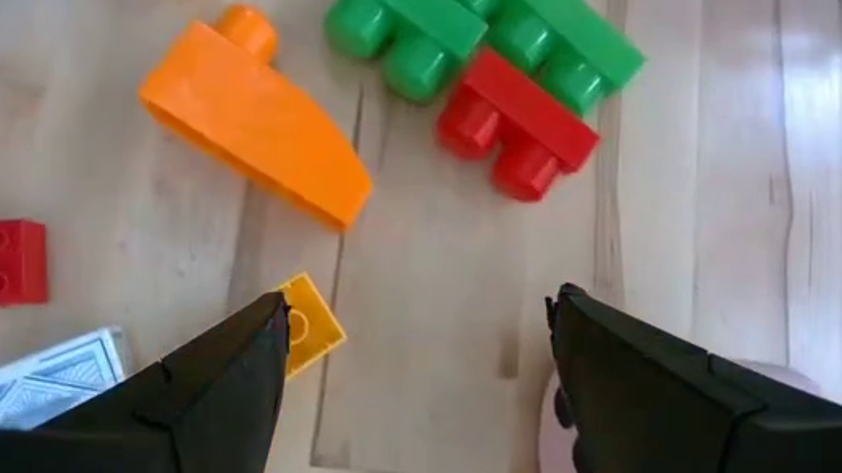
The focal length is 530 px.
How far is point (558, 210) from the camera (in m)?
0.251
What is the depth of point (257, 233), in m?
0.226
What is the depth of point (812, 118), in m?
0.283
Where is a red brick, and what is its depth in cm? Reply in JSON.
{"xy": [519, 121], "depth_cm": 21.9}
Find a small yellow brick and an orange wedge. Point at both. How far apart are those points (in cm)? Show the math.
Small yellow brick: pixel (304, 323), depth ≈ 20.3 cm
Orange wedge: pixel (261, 121), depth ≈ 20.0 cm
Difference across the image ≈ 7.9 cm
Depth difference = 20.3 - 20.0 = 0.3 cm
Straight-line distance = √(difference across the image² + depth difference²) = √(7.9² + 0.3²) = 7.9 cm
